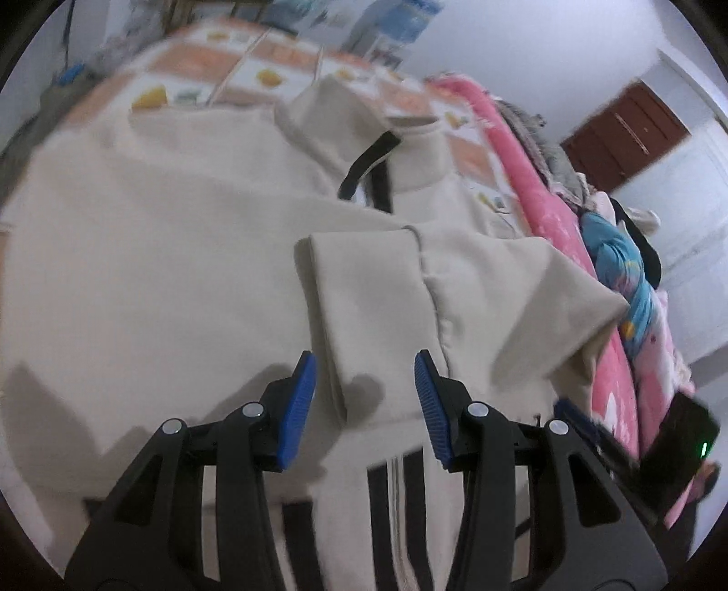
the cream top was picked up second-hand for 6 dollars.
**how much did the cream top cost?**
6 dollars

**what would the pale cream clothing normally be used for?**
wearing

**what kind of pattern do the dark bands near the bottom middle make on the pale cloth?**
black stripes

**Estimate how far from the lens the cream garment at x=159, y=254 is. Use centimeters. Reply in plain English.**
That's 11.1 centimetres.

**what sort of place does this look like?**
it looks like an indoor room with clothes and fabric laid out over a patterned cover.

**How much distance separates the camera from pixel x=397, y=280 (centimeters)? Reply in plain English.**
I'd say 16.4 centimetres.

**How distant is the cream garment at x=159, y=254 from pixel x=165, y=120 (centimeters)? Reply in plain English.**
Close to 10.8 centimetres.

**How far does pixel x=291, y=260 sit from pixel x=463, y=161 (centimeters)? Reply in plain English.**
Approximately 32.9 centimetres.

